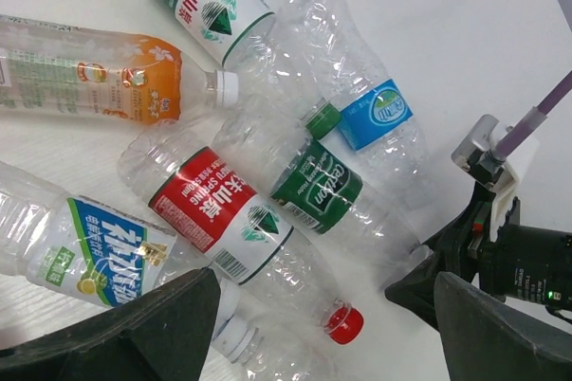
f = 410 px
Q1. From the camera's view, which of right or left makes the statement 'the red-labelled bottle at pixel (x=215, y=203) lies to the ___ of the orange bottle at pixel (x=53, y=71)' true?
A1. right

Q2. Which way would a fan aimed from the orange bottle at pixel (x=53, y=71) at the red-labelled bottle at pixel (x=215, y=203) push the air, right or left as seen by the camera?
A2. right

